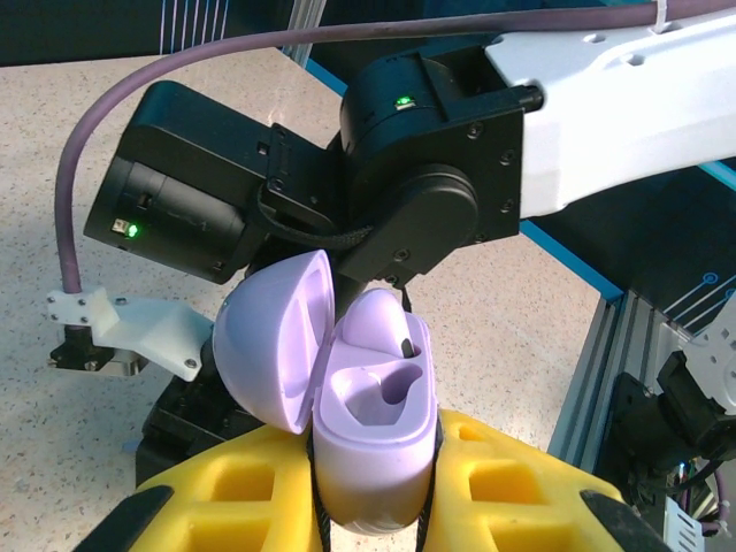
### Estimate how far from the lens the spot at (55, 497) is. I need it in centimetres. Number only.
26.4

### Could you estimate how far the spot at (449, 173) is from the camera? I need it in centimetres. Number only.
15.1

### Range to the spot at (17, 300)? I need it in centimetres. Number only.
33.1

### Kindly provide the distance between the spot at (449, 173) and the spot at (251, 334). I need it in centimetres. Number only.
10.4

